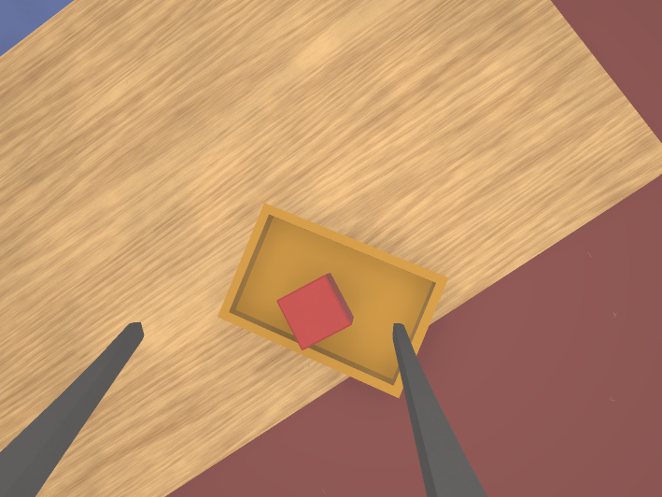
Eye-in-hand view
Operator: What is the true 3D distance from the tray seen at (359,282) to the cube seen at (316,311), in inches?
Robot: 1.9 in
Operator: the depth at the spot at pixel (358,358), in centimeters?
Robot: 27.4 cm
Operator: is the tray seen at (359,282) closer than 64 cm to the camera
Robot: Yes
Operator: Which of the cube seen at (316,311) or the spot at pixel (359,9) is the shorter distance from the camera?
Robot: The cube seen at (316,311)
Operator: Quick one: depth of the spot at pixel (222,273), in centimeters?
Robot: 29.0 cm
